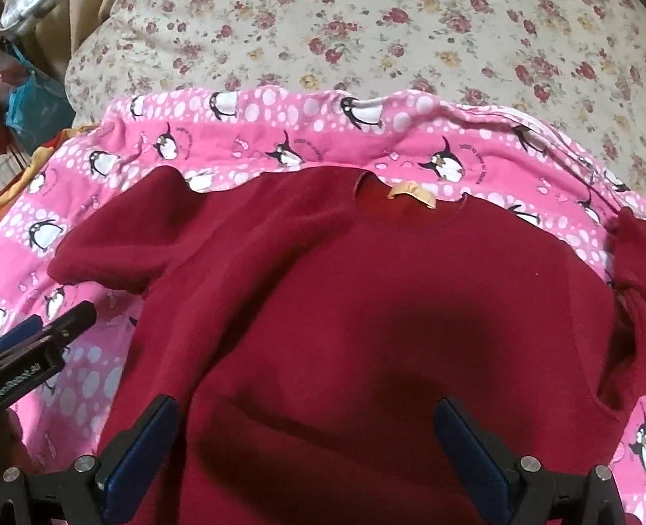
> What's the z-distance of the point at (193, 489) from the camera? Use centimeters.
10.5 centimeters
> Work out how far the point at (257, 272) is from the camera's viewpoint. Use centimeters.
20.1 centimeters
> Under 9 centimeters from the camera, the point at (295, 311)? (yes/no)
No
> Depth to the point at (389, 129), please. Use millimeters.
304 millimeters
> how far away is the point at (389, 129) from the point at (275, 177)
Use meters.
0.133 meters
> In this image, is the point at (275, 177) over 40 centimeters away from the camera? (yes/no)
No
